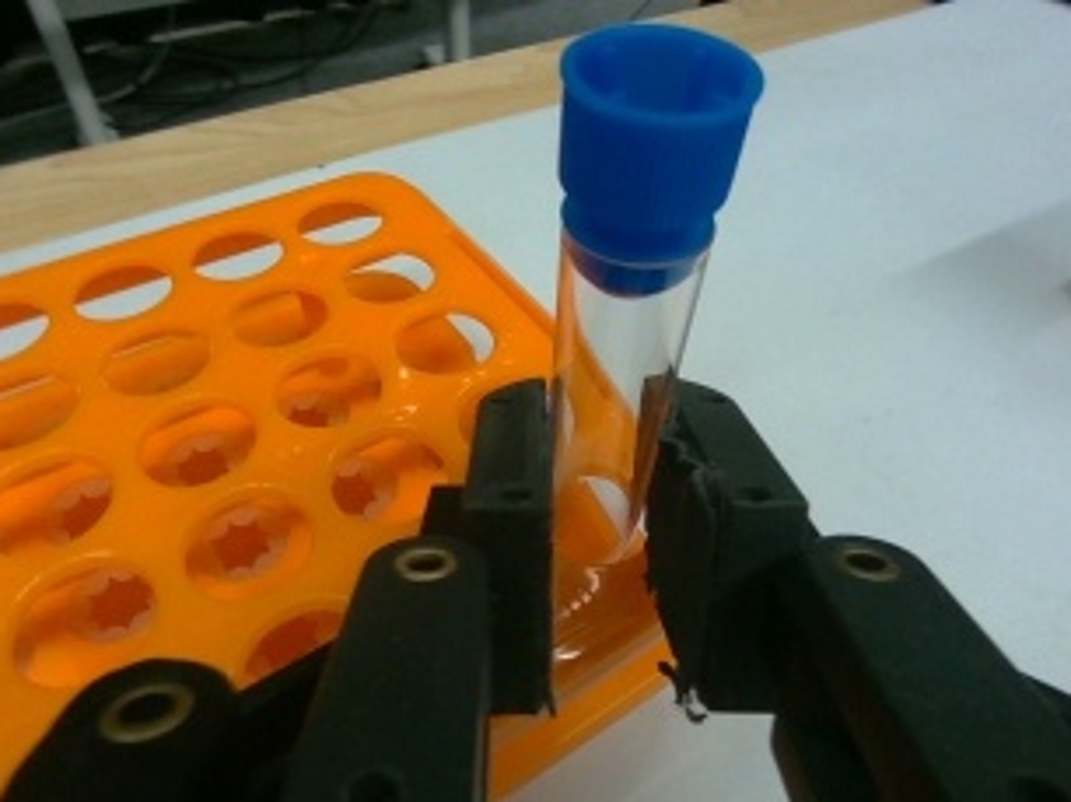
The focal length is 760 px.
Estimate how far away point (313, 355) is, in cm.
13.6
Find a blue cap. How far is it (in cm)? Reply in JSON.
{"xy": [666, 82], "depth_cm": 5.7}
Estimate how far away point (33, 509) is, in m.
0.113
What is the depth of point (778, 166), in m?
0.280
